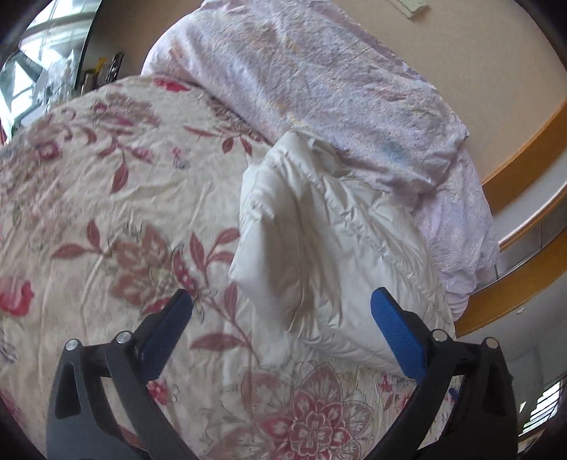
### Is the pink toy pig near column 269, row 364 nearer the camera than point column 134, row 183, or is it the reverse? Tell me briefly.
I can't tell, because I don't see any pink toy pig.

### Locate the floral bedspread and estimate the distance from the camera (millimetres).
column 106, row 198, 139 millimetres

